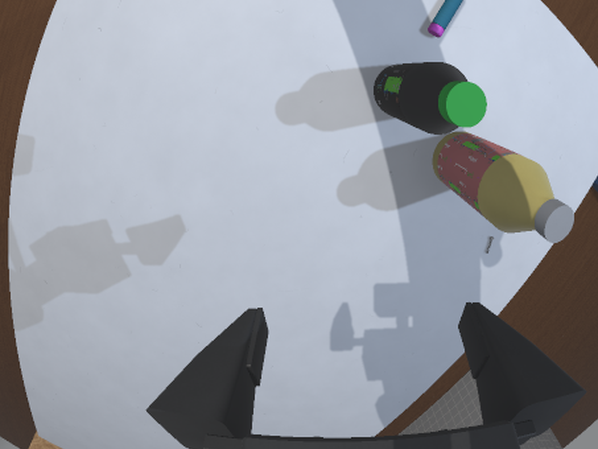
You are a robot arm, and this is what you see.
Is pixel (153, 314) at a shallower depth than the marker at (448, 11)? Reply YES or NO.
Answer:
NO
Which is farther out, pixel (264, 82) or the bottle at (429, 97)?
Answer:
pixel (264, 82)
Which is nearer to the camera, would you say: pixel (291, 400) or pixel (500, 140)?
Answer:
pixel (500, 140)
